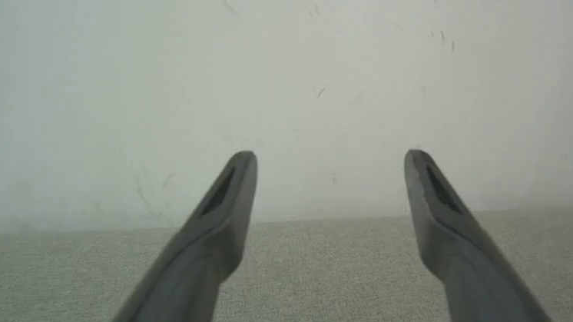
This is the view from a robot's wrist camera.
Is point (86, 58) nearer than 100 cm to the camera or not?

Yes.

which one closer to camera, point (463, 250) or point (518, 11)?

Point (463, 250).

Distance, point (354, 42) to point (150, 6)? Report lengths in cm.

24.5 cm.

Tell me how far into the scene point (548, 229) sits, measured from the camera. Report lengths in cm.

40.5 cm.

How much distance separates the camera from point (150, 6)? Report lengths in cm.

44.0 cm.

From where this photo was taken, how far away is point (90, 9)? Report lengths in cm.

43.9 cm.

Could you work out the distance between point (548, 229) and point (86, 58)? Report lengths in cm.

57.1 cm.

